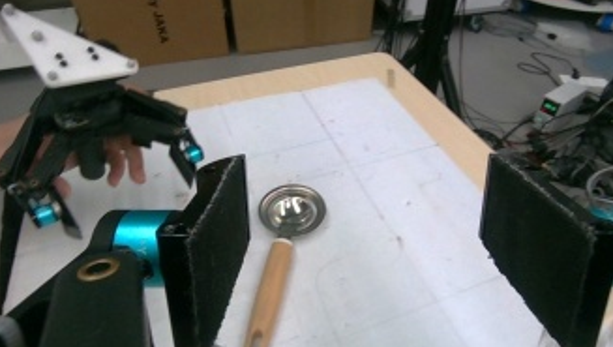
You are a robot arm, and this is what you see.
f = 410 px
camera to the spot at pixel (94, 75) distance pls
Around 30.7 cm.
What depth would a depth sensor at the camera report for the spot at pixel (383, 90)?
Around 65.5 cm.
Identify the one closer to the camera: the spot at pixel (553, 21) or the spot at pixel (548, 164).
The spot at pixel (548, 164).
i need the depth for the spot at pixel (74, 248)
Around 43.4 cm.
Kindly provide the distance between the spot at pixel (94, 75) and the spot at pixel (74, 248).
Around 21.4 cm.
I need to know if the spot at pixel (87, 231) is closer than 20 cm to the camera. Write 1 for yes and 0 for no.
0
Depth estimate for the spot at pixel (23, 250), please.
Around 43.4 cm.
